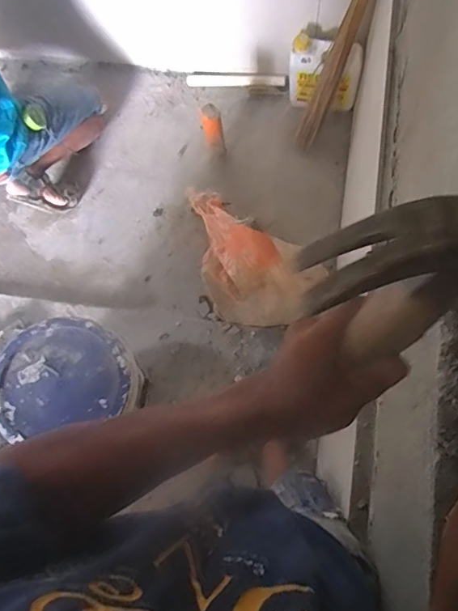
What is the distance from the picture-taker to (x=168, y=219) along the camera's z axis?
4.779 ft

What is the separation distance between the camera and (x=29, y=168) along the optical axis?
1.38 metres

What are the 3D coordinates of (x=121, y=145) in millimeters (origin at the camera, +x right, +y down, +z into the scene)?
(-346, -523, 1552)

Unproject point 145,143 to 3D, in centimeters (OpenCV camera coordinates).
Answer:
(-27.2, -53.3, 156.0)

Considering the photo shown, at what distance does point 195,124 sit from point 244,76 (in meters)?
0.22

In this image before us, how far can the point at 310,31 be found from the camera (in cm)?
132.3

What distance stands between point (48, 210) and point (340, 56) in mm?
970

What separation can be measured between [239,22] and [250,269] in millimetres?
804

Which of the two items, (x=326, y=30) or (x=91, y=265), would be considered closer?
(x=326, y=30)

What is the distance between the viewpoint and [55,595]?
0.24 metres

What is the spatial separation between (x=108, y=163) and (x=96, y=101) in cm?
18.5

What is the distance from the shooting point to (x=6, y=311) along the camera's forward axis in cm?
144.8

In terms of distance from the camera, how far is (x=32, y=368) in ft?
3.46

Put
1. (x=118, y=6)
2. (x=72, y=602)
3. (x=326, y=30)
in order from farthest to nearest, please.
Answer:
(x=118, y=6) → (x=326, y=30) → (x=72, y=602)

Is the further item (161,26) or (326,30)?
(161,26)

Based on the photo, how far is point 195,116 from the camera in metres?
1.56

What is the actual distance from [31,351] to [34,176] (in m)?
0.58

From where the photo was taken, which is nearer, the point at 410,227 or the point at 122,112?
the point at 410,227

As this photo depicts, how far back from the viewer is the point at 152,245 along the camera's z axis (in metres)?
1.46

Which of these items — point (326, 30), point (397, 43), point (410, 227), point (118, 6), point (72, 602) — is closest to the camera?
point (410, 227)

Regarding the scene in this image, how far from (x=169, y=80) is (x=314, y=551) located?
4.995 feet

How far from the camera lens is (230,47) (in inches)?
58.30

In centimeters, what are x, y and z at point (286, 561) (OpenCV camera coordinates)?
(4.8, 21.1, 38.4)
